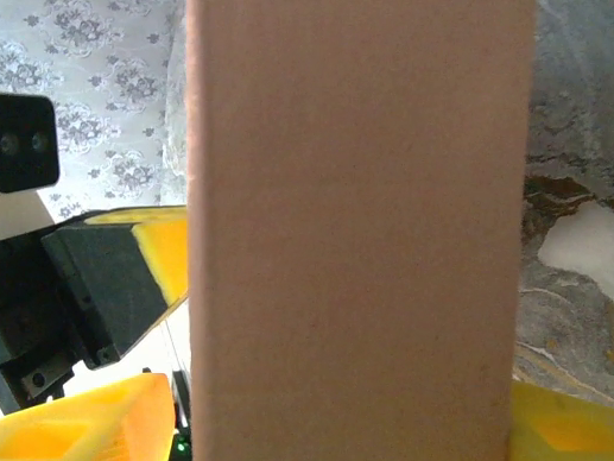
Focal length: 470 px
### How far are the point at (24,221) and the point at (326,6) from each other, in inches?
About 8.2 in.

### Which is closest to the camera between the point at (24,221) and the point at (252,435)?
The point at (252,435).

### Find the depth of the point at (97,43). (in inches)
About 20.8 in.

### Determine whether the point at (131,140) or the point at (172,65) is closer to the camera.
The point at (172,65).

